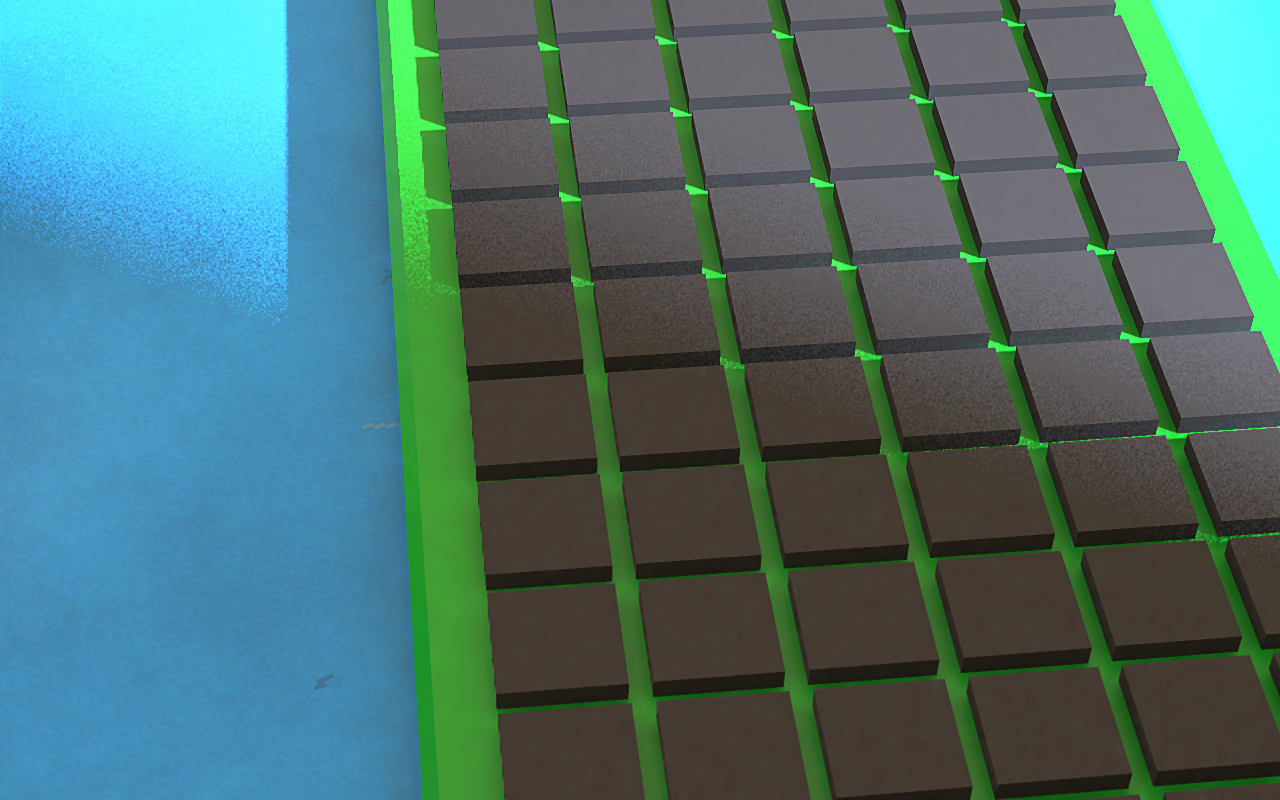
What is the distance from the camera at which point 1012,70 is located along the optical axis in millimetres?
373

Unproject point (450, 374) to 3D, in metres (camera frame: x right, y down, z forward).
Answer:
(-0.026, -0.004, 0.325)

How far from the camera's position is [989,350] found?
0.33 metres

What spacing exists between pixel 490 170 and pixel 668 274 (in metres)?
0.03

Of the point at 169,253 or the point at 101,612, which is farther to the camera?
the point at 169,253

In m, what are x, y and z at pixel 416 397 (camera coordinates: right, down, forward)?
(-0.031, 0.000, 0.322)

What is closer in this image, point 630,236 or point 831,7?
point 630,236

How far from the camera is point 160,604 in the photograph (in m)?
0.31

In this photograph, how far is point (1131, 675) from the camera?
286 mm

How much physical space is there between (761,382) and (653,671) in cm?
5.3

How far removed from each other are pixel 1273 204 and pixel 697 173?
9.5 cm

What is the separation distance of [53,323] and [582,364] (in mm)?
84

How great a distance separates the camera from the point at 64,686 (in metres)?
0.30

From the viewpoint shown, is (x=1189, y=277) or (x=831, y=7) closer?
(x=1189, y=277)

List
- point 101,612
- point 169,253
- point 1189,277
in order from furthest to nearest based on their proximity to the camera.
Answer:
point 169,253, point 1189,277, point 101,612

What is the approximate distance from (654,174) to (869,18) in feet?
0.18

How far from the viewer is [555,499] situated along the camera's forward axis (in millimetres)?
305

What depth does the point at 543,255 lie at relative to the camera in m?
0.34

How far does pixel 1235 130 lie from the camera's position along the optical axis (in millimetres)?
391

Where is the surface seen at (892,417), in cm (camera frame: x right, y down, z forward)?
(3.4, 0.2, 32.1)

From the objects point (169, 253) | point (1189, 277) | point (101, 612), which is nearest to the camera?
point (101, 612)

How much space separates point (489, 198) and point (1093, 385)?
93 millimetres

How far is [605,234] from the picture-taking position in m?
0.34
